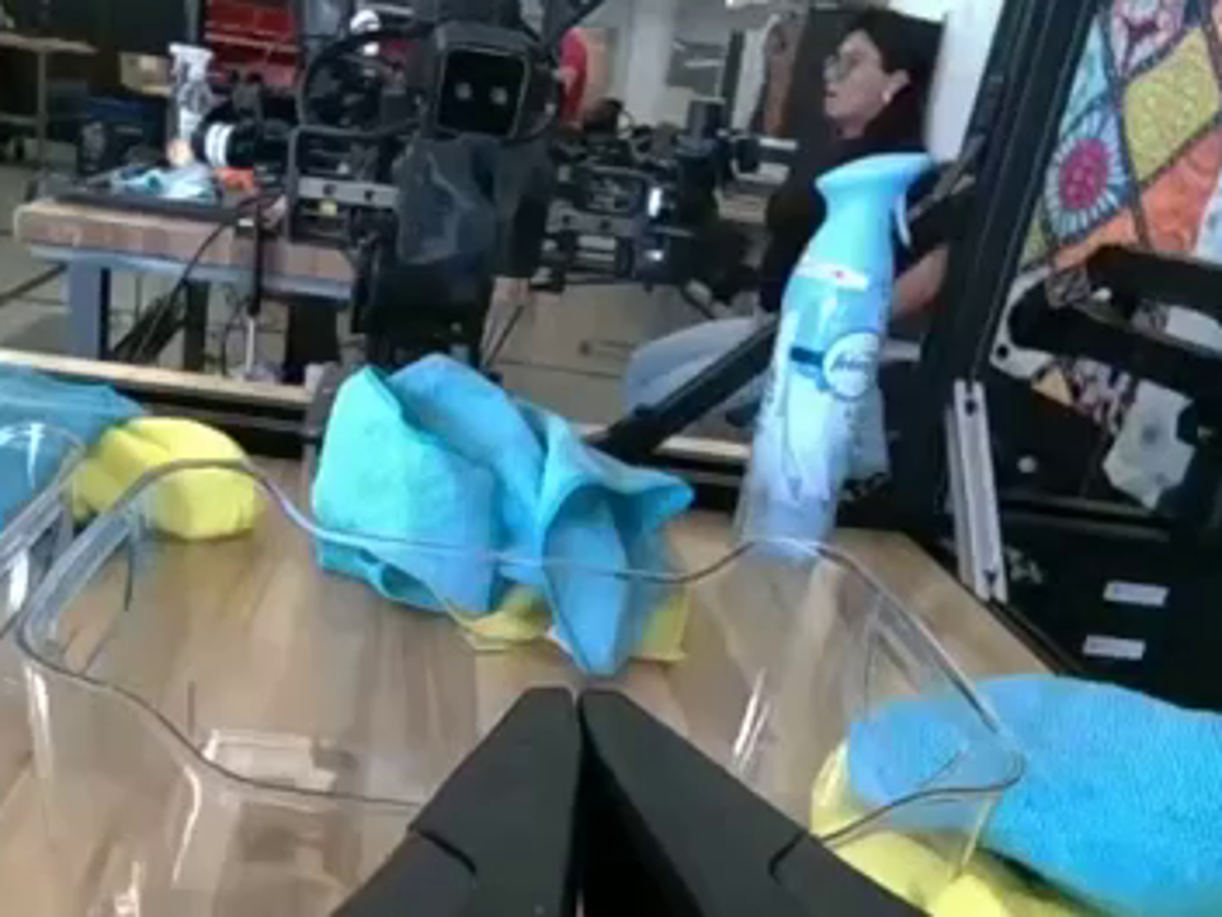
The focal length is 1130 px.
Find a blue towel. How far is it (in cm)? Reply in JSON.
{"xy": [456, 470], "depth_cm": 53.8}
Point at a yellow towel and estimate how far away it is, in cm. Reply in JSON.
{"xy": [980, 901], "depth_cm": 32.2}
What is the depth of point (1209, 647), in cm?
84.3
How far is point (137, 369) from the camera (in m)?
0.84
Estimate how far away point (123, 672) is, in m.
0.48
